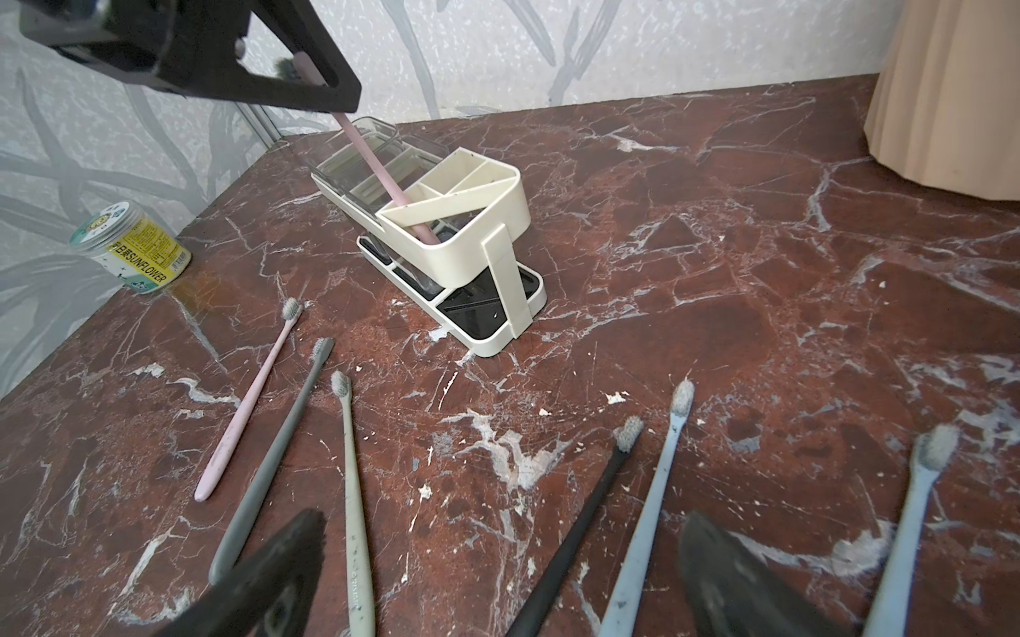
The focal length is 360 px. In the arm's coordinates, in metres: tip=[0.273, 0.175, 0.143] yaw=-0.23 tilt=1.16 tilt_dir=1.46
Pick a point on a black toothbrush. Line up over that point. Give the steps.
Black toothbrush: pixel (580, 524)
Where the gripper would land: (563, 581)
Offset right in the image ≈ 0.013 m
Offset up in the image ≈ 0.026 m
Image right, in the arm's axes = (cos(yaw), sin(yaw)) = (cos(-0.23), sin(-0.23)) = (0.974, -0.228)
Image up, in the arm's axes = (-sin(yaw), cos(yaw)) = (0.228, 0.974)
Move = offset right × image right + offset up × image up = 0.013 × (0.974, -0.228) + 0.026 × (0.228, 0.974) = (0.019, 0.022) m
Goal = tip + move = (0.273, 0.175) + (0.019, 0.022) = (0.292, 0.197) m
Distance to move = √(0.019² + 0.022²) = 0.029 m
Lined up already (within 0.02 m)? 0.029 ≥ 0.02, so no
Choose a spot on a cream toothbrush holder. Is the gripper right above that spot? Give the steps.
Cream toothbrush holder: pixel (497, 221)
Where the gripper would land: (563, 581)
Offset right in the image ≈ -0.010 m
Offset up in the image ≈ 0.167 m
Image right, in the arm's axes = (cos(yaw), sin(yaw)) = (cos(-0.23), sin(-0.23)) = (0.974, -0.228)
Image up, in the arm's axes = (-sin(yaw), cos(yaw)) = (0.228, 0.974)
Move = offset right × image right + offset up × image up = -0.010 × (0.974, -0.228) + 0.167 × (0.228, 0.974) = (0.028, 0.165) m
Goal = tip + move = (0.273, 0.175) + (0.028, 0.165) = (0.301, 0.340) m
Distance to move = √(0.028² + 0.165²) = 0.167 m
Lined up (within 0.02 m)? 0.167 ≥ 0.02, so no
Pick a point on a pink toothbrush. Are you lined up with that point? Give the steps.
Pink toothbrush: pixel (389, 184)
Where the gripper would land: (563, 581)
Offset right in the image ≈ -0.077 m
Offset up in the image ≈ 0.193 m
Image right, in the arm's axes = (cos(yaw), sin(yaw)) = (cos(-0.23), sin(-0.23)) = (0.974, -0.228)
Image up, in the arm's axes = (-sin(yaw), cos(yaw)) = (0.228, 0.974)
Move = offset right × image right + offset up × image up = -0.077 × (0.974, -0.228) + 0.193 × (0.228, 0.974) = (-0.031, 0.206) m
Goal = tip + move = (0.273, 0.175) + (-0.031, 0.206) = (0.242, 0.381) m
Distance to move = √((-0.031)² + 0.206²) = 0.208 m
Lined up (within 0.02 m)? 0.208 ≥ 0.02, so no
